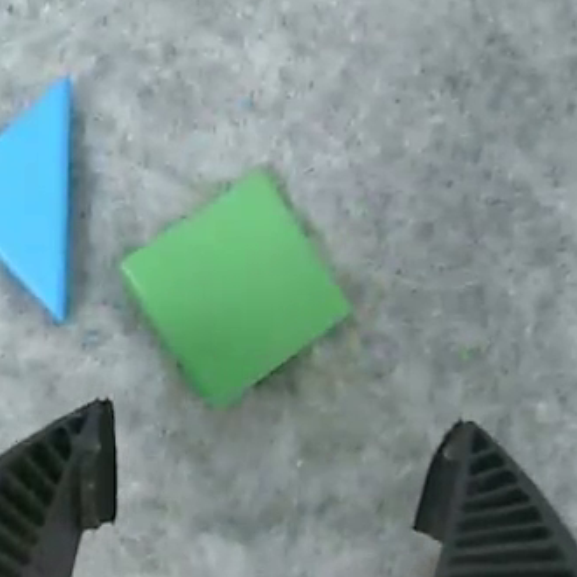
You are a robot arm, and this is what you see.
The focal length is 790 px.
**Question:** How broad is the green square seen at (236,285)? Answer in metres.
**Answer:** roughly 0.036 m

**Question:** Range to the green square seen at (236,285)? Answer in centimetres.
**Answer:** roughly 15.7 cm

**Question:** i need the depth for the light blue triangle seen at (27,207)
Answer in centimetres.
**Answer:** roughly 15.2 cm

